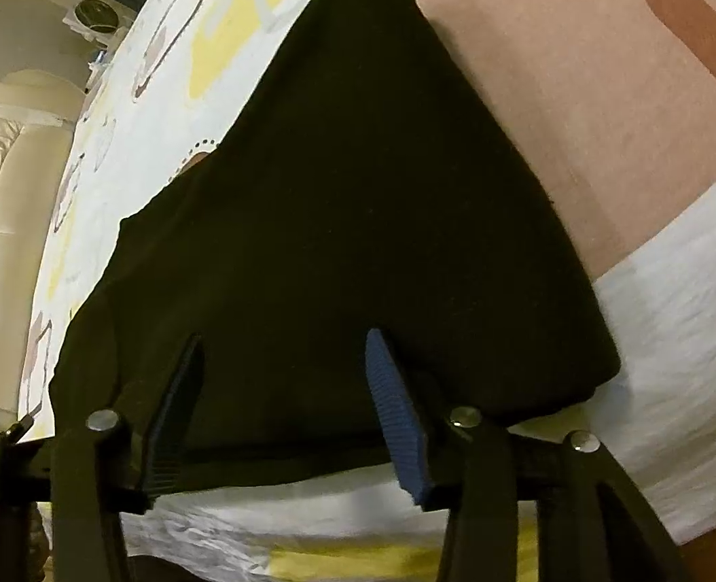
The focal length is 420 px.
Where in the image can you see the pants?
(354, 217)

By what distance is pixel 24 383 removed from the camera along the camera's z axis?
2.734 feet

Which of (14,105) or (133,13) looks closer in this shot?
(14,105)

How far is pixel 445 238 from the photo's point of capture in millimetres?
119

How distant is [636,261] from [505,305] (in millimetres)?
38

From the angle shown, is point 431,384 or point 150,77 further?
point 150,77

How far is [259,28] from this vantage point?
26.6 cm

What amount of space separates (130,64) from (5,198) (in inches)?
31.36

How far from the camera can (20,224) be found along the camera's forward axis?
107.2 centimetres

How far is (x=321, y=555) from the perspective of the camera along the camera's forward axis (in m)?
0.188

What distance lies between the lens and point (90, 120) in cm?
111.4

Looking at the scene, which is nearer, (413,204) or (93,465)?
(93,465)

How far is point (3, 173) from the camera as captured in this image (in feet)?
3.583

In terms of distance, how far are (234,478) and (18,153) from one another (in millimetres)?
1682

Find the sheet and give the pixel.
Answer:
(625, 34)

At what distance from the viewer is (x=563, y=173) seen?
4.31 inches

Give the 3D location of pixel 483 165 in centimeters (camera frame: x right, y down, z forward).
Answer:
(3.7, -3.5, 11.5)

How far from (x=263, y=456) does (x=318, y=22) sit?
0.591ft

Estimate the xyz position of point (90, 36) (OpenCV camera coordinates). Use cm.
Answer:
(-157.3, -151.8, 179.8)
